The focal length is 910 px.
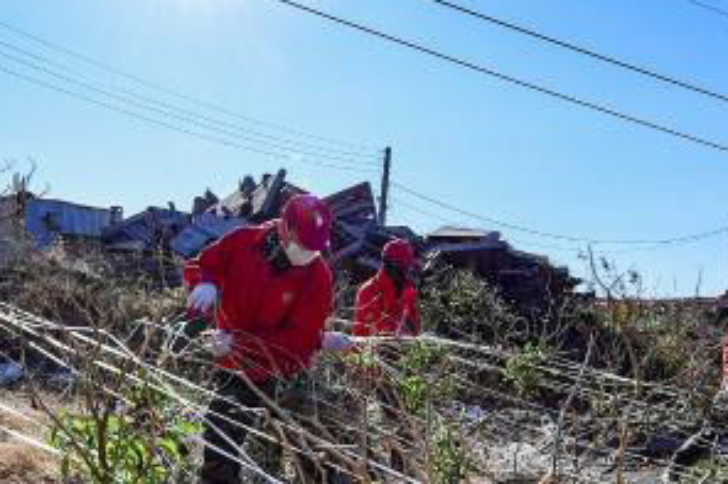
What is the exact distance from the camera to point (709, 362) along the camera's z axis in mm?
4769

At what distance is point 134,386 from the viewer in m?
2.76

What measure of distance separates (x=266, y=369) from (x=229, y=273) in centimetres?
52

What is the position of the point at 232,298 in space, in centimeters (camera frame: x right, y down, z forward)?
(-55, 24, 377)

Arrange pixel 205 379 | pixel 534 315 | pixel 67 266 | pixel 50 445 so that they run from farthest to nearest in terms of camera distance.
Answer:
pixel 534 315, pixel 67 266, pixel 205 379, pixel 50 445

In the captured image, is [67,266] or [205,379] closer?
[205,379]

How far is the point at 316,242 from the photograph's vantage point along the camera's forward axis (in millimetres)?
3726

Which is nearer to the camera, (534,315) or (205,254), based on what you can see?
(205,254)

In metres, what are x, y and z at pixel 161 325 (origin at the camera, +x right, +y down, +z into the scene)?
(-0.68, 0.28, 2.96)

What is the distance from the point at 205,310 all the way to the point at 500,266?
939 cm

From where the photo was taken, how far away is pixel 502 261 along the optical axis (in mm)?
12713

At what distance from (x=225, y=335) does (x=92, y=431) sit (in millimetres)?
786

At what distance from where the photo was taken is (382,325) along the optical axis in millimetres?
5125

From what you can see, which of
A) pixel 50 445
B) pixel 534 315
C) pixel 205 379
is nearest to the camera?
pixel 50 445

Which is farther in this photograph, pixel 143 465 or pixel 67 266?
pixel 67 266

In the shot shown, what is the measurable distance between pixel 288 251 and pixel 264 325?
12.7 inches

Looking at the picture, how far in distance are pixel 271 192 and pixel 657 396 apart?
7.10m

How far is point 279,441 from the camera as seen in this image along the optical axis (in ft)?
6.68

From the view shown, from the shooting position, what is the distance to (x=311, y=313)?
3.83 meters

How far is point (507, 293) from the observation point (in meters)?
12.2

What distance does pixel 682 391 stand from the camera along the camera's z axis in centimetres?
421

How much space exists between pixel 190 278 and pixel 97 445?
1298 mm

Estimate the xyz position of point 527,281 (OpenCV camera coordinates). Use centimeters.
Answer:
(212, 55, 1248)
